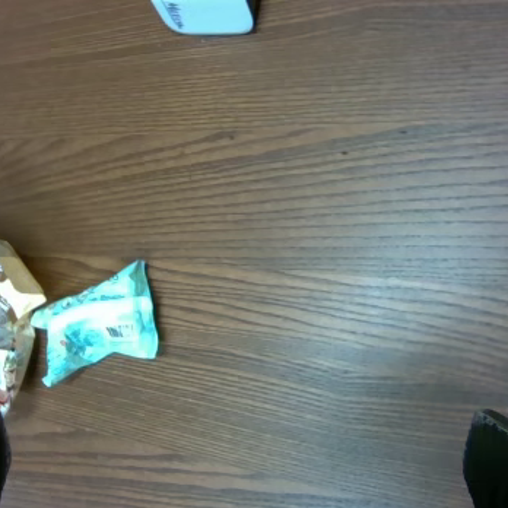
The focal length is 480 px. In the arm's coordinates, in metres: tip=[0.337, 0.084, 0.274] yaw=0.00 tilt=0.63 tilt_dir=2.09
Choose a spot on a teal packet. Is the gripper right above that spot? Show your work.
Teal packet: pixel (97, 323)
Where the gripper would land: (362, 346)
Error right in the picture ≈ -0.219 m
Error up in the picture ≈ 0.015 m
Picture right, in the arm's axes = (cos(yaw), sin(yaw)) = (cos(0.00), sin(0.00)) = (1.000, 0.000)
Picture up, in the arm's axes = (-sin(yaw), cos(yaw)) = (0.000, 1.000)
Move = error right × picture right + error up × picture up = -0.219 × (1.000, 0.000) + 0.015 × (0.000, 1.000) = (-0.219, 0.015) m
Target = tip + move = (0.337, 0.084) + (-0.219, 0.015) = (0.118, 0.099) m
Distance to move = √((-0.219)² + 0.015²) = 0.220 m
Lined up (within 0.02 m)? 0.220 ≥ 0.02, so no
